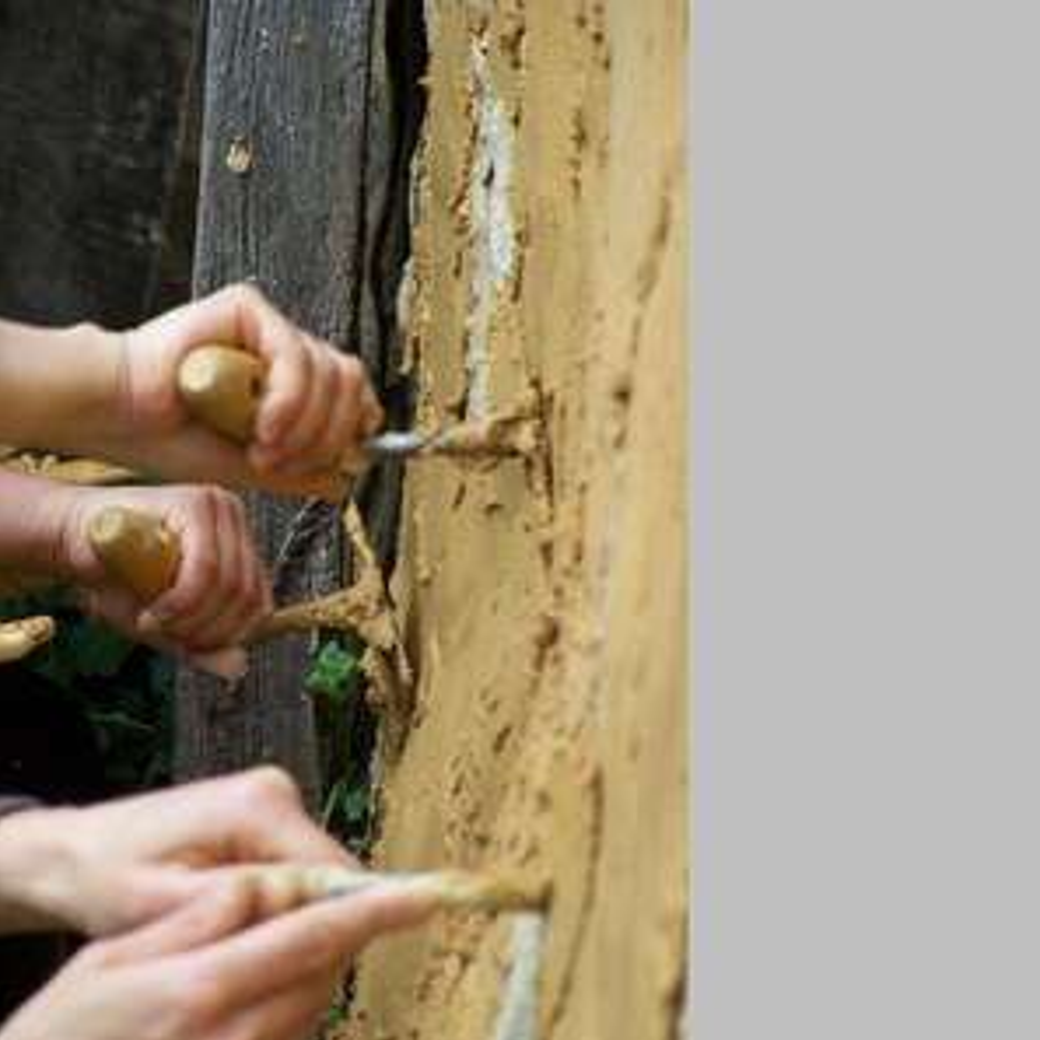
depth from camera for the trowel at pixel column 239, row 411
Around 1.51 m
